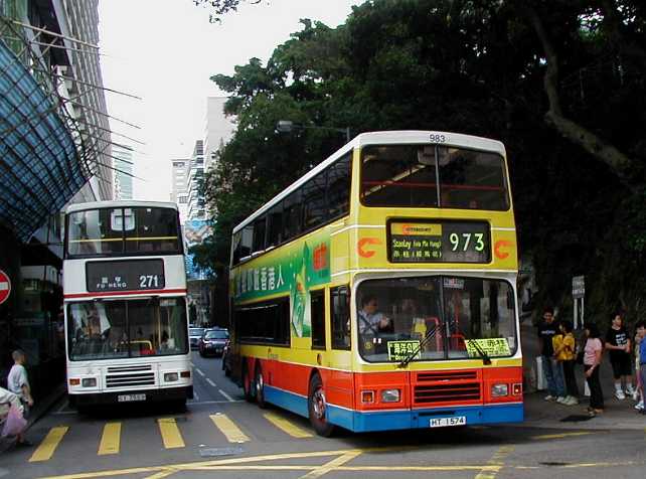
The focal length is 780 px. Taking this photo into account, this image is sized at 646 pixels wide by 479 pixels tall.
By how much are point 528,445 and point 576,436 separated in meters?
1.11

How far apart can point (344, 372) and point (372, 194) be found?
101 inches

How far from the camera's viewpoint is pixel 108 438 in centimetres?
1358

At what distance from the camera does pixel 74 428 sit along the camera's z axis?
1546 centimetres

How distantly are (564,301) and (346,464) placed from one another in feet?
63.4

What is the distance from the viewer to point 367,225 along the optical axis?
10844mm

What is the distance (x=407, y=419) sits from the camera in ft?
35.1

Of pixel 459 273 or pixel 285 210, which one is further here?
pixel 285 210

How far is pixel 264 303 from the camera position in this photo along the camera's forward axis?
659 inches

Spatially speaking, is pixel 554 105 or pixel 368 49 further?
pixel 368 49

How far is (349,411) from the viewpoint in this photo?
10.8m

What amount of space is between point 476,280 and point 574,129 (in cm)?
1158

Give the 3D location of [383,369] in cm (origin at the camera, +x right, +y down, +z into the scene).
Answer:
(83, 178, 1066)

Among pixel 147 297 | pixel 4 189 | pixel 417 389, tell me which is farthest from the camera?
pixel 4 189

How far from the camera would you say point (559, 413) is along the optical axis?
14.3m

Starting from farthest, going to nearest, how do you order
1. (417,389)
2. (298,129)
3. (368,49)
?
1. (298,129)
2. (368,49)
3. (417,389)

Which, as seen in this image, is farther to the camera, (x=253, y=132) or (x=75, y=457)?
(x=253, y=132)

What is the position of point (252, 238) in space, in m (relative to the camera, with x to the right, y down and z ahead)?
(-1.69, -0.01, 18.58)

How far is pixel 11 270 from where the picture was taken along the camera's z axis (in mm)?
27219

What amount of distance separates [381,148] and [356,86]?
20.8 metres

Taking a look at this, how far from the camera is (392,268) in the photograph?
35.5 feet

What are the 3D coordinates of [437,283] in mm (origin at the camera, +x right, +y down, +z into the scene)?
(1616, 619, 11023)

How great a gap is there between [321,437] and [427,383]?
253 cm
